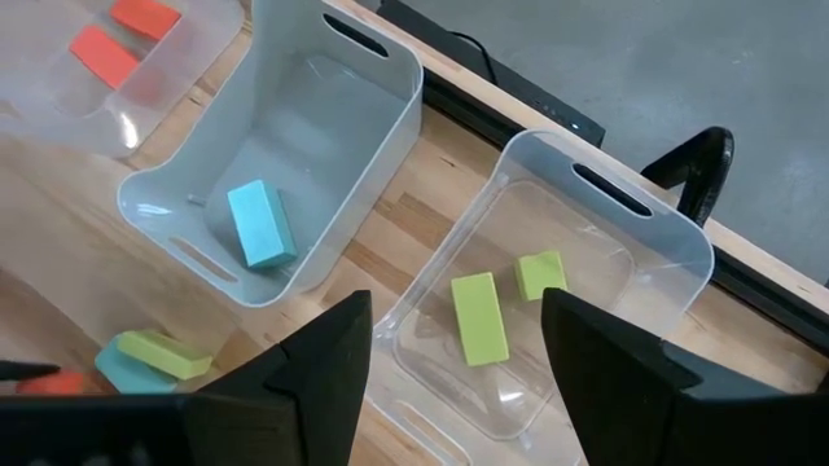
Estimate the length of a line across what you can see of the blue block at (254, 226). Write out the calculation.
True size: about 3.7 cm
Edge pixels: (237, 232), (285, 217)
Size in the image = sqrt((285 - 237)^2 + (232 - 217)^2) = 50 px
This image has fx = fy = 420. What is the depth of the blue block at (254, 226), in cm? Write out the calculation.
Distance from the camera = focal length * true size / size in the image = 420 * 3.7 / 50 = 31.1 cm
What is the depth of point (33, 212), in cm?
36.8
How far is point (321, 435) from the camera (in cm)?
7.0
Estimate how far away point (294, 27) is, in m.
0.325
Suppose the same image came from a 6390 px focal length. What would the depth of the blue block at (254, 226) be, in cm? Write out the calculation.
Distance from the camera = focal length * true size / size in the image = 6390 * 3.7 / 50 = 472.9 cm
